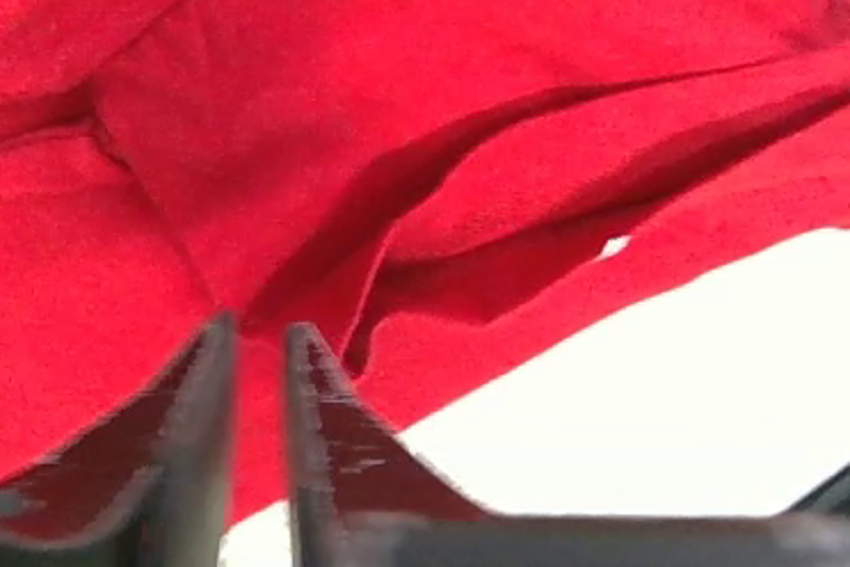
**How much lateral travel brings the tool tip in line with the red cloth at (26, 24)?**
4.4 centimeters to the left.

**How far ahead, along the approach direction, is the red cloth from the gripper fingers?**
5.3 centimeters.

